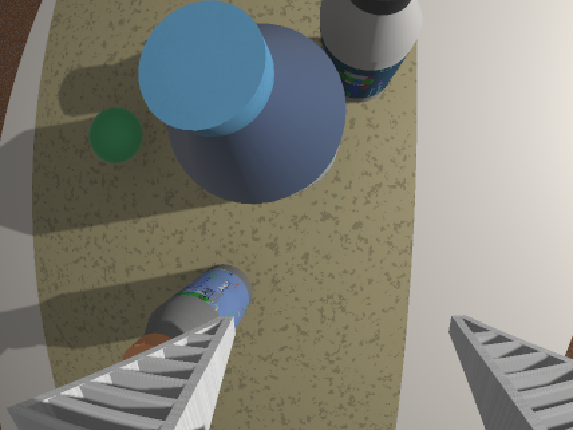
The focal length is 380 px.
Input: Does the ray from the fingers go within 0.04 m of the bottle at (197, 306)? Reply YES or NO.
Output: NO
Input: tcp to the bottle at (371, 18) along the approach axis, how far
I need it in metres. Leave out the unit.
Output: 0.069
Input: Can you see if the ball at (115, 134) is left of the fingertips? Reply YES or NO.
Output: YES
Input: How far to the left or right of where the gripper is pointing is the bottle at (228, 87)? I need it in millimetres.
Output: left: 25
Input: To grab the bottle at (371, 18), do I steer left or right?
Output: right
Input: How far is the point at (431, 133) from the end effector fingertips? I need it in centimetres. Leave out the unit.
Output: 20.4
